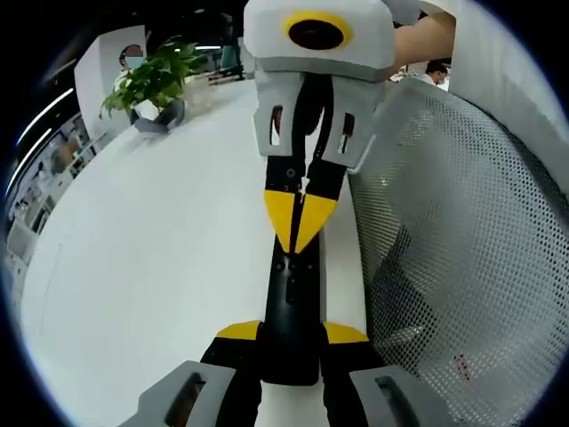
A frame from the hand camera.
Which one is closer to the lens, the spot at <260, 212> or the spot at <162, 350>, in this image?
The spot at <162, 350>
Need to know the nearer one: the spot at <277, 98> or the spot at <239, 212>.
The spot at <277, 98>
How much extra distance from the camera does the spot at <204, 296> have compared with the spot at <279, 68>?
~2.0 inches
Find the real distance, not the image one, between the spot at <279, 68> and the spot at <239, 212>.
~5.7 inches
how far is it the spot at <204, 296> to the spot at <277, 98>
~6.2 inches
Tell me how far into the scene the spot at <321, 147> sits, measured from the camera.
~4.4 inches
